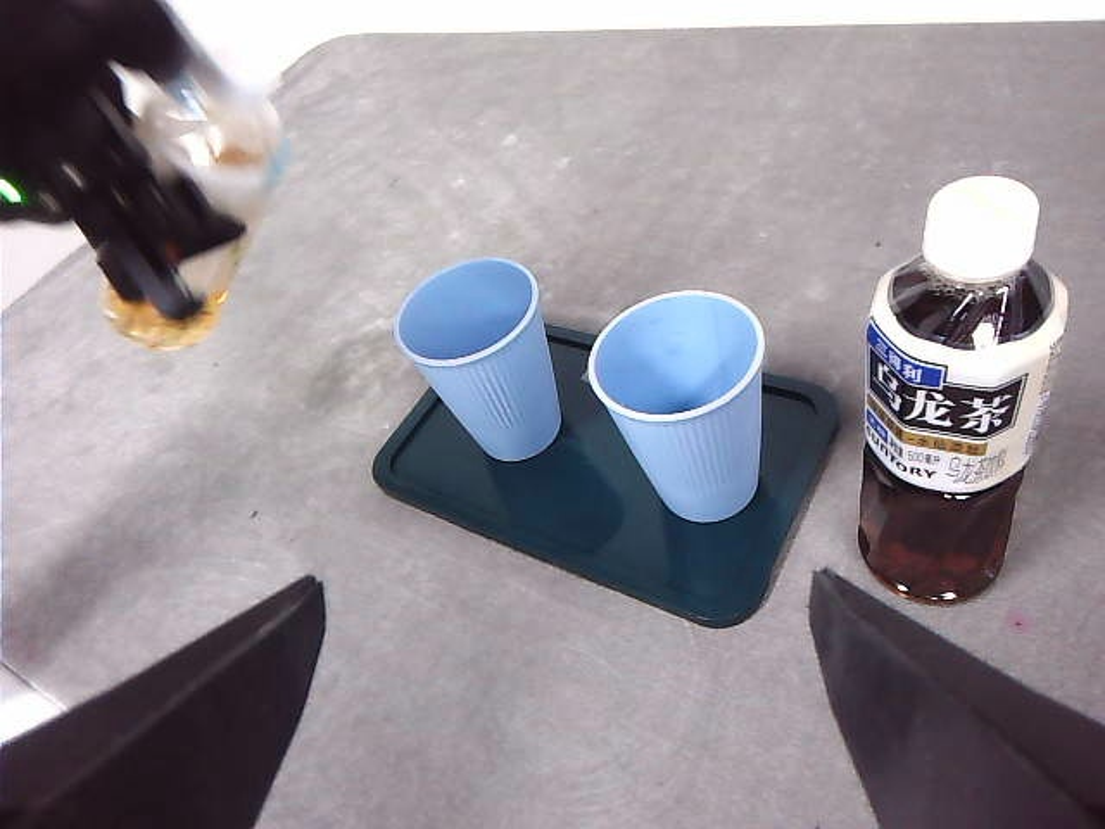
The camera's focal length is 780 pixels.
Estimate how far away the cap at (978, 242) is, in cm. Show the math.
Actual size: about 3.3 cm
Endpoints: (973, 282), (988, 176)
Apparent size = sqrt((988 - 973)^2 + (282 - 176)^2) = 107 px
Depth = focal length * actual size / apparent size = 780 * 3.3 / 107 = 24.1 cm
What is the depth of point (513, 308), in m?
0.462
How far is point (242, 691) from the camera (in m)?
0.097
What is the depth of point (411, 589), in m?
0.451
